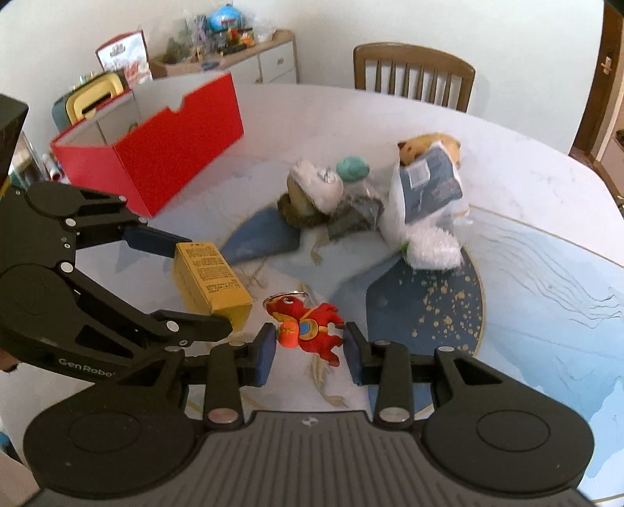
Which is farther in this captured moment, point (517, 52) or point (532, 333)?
point (517, 52)

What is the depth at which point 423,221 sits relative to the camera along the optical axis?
24.4 cm

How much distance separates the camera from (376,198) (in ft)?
0.832

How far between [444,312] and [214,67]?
87.7 centimetres

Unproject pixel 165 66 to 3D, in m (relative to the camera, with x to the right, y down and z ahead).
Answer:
(-0.425, -0.574, 0.647)

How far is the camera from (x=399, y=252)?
10.28 inches

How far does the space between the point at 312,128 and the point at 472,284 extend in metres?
0.329

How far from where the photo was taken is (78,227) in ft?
0.429

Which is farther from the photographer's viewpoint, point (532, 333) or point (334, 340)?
point (532, 333)

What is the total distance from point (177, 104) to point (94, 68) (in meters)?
0.587

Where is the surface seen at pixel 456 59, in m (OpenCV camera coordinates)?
(0.504, -0.686, 0.726)

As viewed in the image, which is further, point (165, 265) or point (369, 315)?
point (165, 265)

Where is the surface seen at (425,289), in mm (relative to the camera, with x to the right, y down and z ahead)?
(99, 24, 235)

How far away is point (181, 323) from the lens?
144mm

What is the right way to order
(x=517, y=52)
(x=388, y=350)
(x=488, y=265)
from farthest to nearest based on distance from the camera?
(x=517, y=52) → (x=488, y=265) → (x=388, y=350)

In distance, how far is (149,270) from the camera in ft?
0.887

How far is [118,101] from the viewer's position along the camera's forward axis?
41.8cm

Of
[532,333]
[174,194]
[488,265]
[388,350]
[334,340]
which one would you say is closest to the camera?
[388,350]

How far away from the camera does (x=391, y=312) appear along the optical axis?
224mm

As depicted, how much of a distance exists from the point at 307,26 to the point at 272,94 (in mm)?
756

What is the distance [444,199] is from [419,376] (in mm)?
218

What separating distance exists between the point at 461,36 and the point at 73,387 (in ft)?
4.469

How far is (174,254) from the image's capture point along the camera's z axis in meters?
0.204
